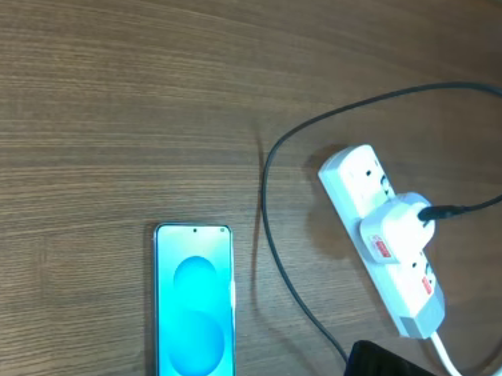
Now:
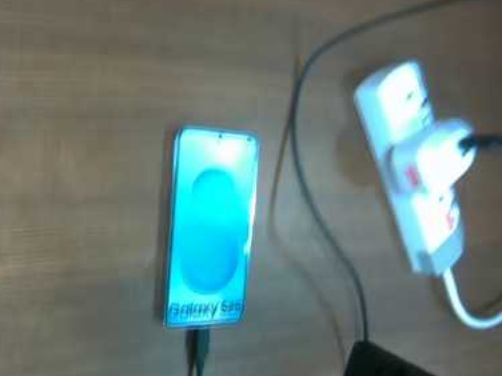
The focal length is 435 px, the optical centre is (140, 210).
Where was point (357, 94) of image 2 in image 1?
[320, 175]
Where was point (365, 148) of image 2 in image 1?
[336, 222]
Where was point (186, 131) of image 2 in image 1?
[163, 227]
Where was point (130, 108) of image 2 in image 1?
[109, 210]
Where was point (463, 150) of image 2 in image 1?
[424, 221]
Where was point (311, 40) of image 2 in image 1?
[271, 132]
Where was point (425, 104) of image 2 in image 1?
[384, 180]
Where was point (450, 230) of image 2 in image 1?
[429, 293]
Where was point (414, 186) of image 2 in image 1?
[386, 256]
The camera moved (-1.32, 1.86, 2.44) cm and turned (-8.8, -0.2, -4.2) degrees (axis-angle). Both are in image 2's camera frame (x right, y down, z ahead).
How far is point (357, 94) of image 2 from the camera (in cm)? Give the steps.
Same point in image 1: (320, 175)
Lens distortion: small
Corrected for the turn = (320, 175) rotated by (8.8, 0.2, 4.2) degrees = (330, 120)
Parallax in x = 330 - 357 = -27 px
Pixels from centre = 330 - 140 = 190 px
Depth = (focal length * move right - pixels from centre * move ahead) / parallax = (435 * (-1.32) - 190 * 2.44) / (-27) = (-574.2 - 463.6) / (-27) = -1037.8 / (-27) = 38.4 cm
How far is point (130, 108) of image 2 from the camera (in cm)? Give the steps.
Same point in image 1: (109, 210)
Lens distortion: small
Corrected for the turn = (109, 210) rotated by (8.8, 0.2, 4.2) degrees = (113, 140)
Parallax in y = 140 - 108 = 32 px
Pixels from centre = 140 - 210 = -70 px
Depth = (focal length * move down - pixels from centre * move ahead) / parallax = (435 * 1.86 - (-70) * 2.44) / 32 = (809.1 - (-170.8)) / 32 = 979.9 / 32 = 30.6 cm
